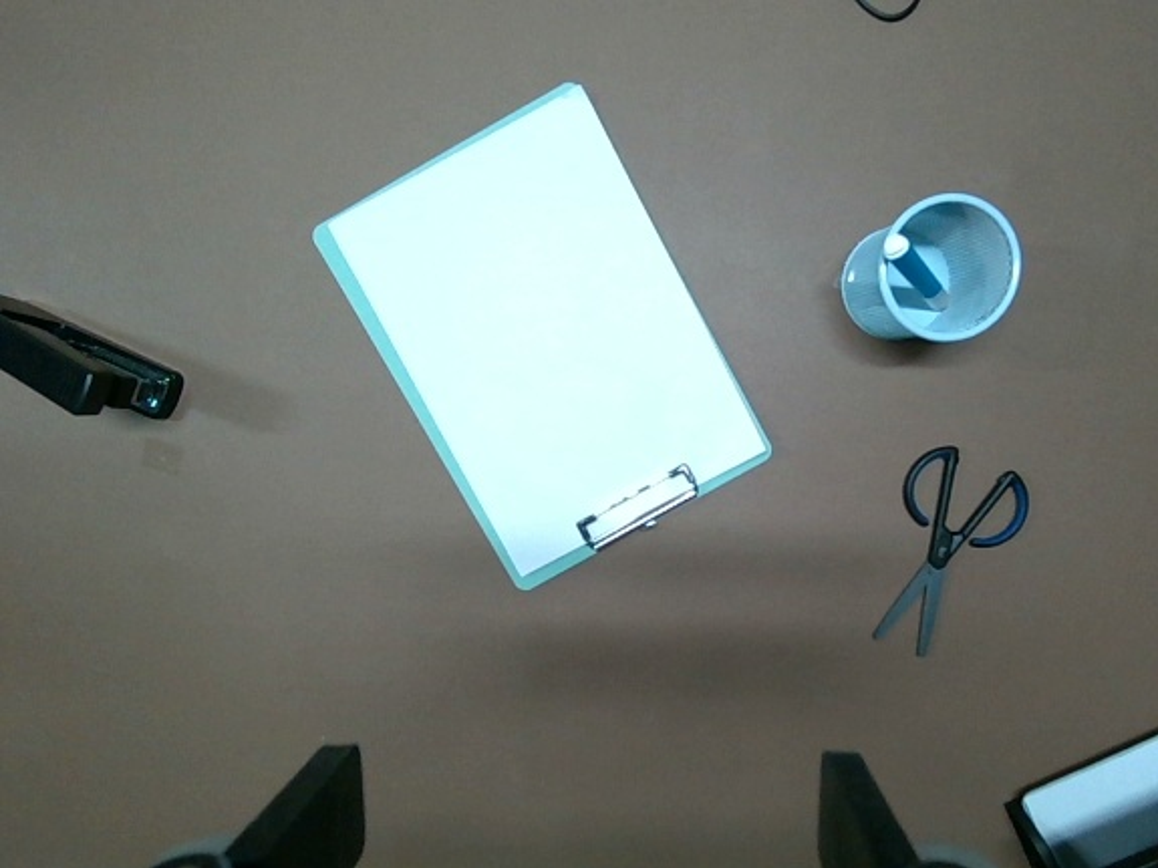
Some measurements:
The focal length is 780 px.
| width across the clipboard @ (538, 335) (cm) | 22 |
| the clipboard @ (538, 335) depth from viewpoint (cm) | 58 |
